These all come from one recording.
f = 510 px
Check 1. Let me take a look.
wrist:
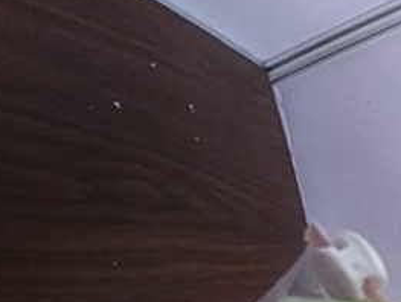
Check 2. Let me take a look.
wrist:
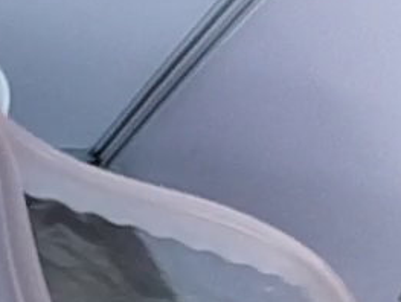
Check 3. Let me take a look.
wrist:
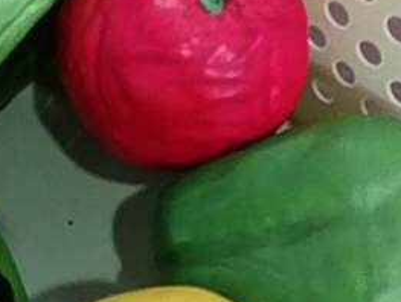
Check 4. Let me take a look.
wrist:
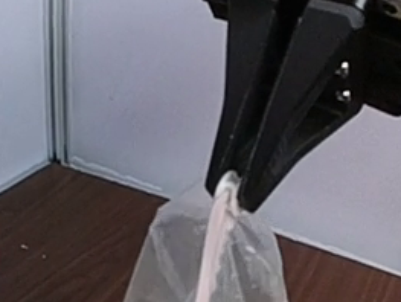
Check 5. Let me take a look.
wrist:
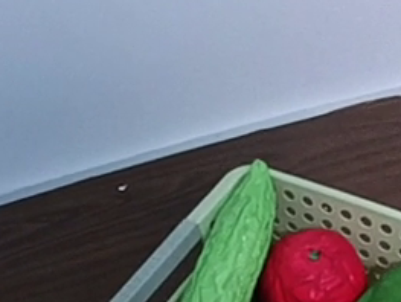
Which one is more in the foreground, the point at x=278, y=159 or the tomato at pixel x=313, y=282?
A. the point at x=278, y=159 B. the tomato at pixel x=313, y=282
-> B
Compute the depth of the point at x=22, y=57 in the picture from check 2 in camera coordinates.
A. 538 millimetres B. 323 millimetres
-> A
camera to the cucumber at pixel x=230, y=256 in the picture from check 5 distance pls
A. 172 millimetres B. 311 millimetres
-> B
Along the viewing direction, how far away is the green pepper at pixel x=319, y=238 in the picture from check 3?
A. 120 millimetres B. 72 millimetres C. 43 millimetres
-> A
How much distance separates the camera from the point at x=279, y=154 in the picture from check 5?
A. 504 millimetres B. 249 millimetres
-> A
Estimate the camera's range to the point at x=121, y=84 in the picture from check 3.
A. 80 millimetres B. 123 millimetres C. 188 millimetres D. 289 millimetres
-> B
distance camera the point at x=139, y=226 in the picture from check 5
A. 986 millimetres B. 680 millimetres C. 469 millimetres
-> C
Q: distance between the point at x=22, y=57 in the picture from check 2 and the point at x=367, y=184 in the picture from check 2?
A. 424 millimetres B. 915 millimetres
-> A
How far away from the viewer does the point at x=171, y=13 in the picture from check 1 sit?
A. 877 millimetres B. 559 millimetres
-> B
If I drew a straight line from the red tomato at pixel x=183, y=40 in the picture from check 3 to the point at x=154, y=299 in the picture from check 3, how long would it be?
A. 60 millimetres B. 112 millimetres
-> A
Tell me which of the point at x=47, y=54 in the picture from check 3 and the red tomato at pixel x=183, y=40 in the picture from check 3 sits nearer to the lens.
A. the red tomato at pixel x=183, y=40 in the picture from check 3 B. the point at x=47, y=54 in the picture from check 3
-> A
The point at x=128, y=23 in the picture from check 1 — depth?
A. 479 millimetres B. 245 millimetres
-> A
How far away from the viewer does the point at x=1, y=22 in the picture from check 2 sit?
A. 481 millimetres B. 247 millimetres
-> A
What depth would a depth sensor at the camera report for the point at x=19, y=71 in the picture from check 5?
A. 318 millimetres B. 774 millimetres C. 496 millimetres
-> C
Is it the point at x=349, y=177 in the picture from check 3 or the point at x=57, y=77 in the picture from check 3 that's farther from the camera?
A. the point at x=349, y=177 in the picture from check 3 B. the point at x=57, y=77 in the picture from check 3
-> B
